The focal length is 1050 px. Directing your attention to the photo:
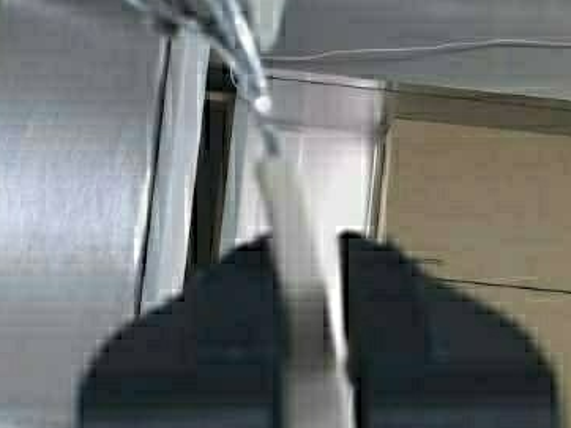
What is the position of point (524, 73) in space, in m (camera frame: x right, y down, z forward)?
(0.369, -0.218, 1.607)

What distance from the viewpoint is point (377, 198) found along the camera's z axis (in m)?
1.908

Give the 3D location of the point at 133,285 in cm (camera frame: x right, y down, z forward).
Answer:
(-10.2, 4.8, 71.3)

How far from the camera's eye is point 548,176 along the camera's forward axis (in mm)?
1873

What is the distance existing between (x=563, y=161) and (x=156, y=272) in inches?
51.48

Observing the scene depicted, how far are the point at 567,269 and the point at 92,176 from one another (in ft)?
4.318

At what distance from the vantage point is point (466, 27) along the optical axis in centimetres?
161.6

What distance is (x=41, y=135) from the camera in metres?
0.723

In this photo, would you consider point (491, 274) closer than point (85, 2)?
No

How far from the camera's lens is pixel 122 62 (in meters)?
0.724

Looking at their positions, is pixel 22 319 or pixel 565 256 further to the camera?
pixel 565 256

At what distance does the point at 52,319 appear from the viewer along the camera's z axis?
71.1 cm

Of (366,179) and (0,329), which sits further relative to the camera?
(366,179)

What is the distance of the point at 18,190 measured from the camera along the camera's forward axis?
28.37 inches

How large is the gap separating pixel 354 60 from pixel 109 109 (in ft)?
3.100

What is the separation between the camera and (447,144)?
1.885m

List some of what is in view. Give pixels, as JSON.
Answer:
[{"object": "handle", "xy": [305, 294]}]

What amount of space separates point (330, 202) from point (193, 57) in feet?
4.147
